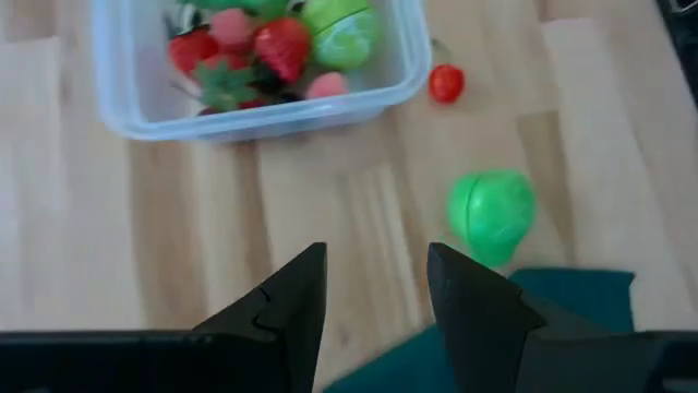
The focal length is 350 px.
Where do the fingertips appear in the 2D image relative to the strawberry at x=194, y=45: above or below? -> below
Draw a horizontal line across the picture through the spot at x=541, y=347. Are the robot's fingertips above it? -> yes
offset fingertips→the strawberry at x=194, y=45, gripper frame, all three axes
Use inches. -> left 4.5 in / up 2.9 in / forward 6.2 in
